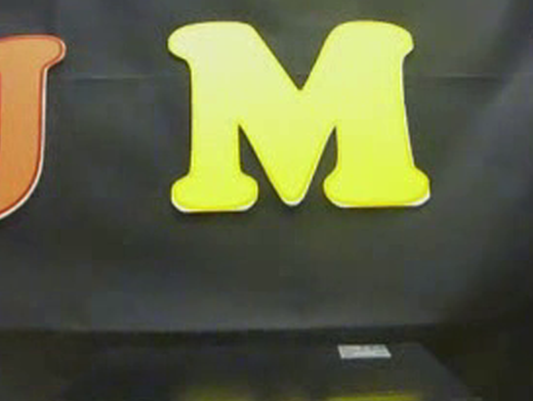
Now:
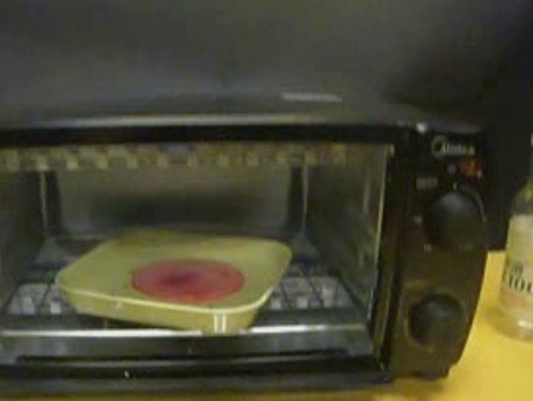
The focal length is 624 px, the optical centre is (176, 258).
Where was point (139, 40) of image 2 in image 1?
[222, 272]
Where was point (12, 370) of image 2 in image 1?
out of view
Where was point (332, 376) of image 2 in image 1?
out of view
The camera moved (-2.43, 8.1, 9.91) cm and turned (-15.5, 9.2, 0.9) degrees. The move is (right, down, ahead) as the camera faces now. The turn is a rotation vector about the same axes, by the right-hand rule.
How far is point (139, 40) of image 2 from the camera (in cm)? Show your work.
Match in image 1: (222, 272)
Lens distortion: too large to triangulate
Depth ≈ 67.1 cm
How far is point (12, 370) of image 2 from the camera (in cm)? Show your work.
Match in image 1: out of view, so can't triangulate
Depth ≈ 37.7 cm
